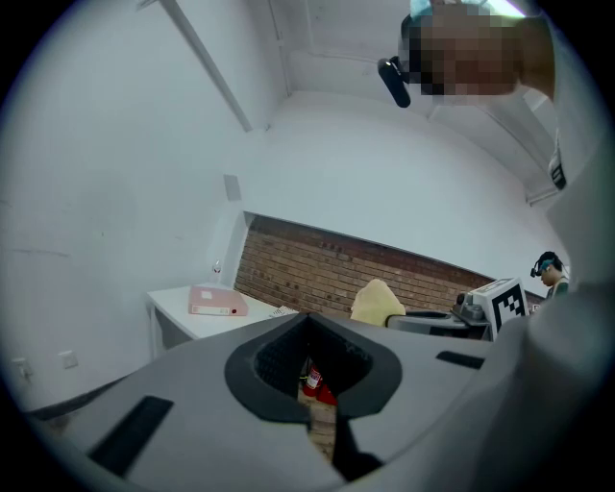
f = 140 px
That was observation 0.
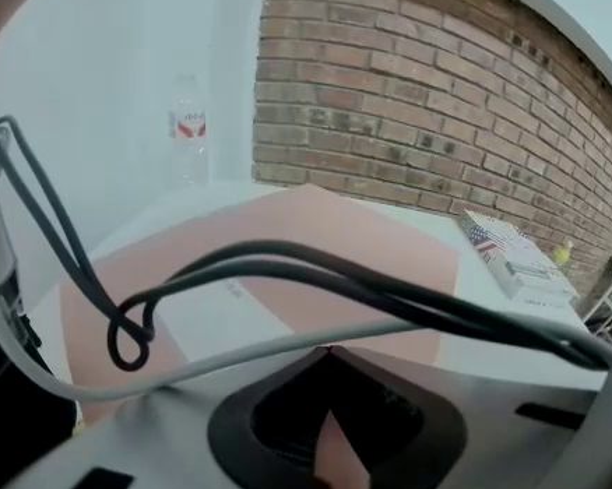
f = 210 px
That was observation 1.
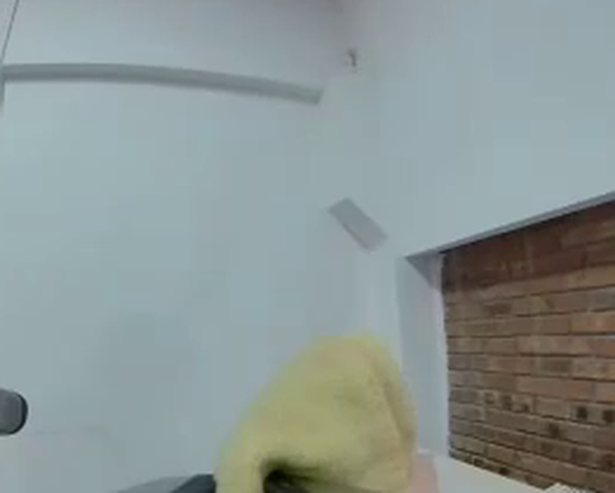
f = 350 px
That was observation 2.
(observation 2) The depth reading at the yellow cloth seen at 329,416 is 109 mm.
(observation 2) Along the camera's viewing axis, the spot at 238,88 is 1354 mm out.
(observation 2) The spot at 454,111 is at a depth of 1074 mm.
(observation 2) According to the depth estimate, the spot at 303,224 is 1333 mm from the camera.
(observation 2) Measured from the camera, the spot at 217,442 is 1003 mm away.
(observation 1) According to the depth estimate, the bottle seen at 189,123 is 310 mm from the camera.
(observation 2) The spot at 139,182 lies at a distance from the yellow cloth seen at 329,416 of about 1187 mm.
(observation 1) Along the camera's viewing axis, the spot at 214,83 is 368 mm out.
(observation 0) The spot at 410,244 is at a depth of 975 mm.
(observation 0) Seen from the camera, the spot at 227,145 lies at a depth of 937 mm.
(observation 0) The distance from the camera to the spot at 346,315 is 1136 mm.
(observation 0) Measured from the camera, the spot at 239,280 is 1287 mm away.
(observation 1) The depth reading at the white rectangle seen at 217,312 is 120 mm.
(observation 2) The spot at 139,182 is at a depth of 1114 mm.
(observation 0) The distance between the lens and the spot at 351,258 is 1177 mm.
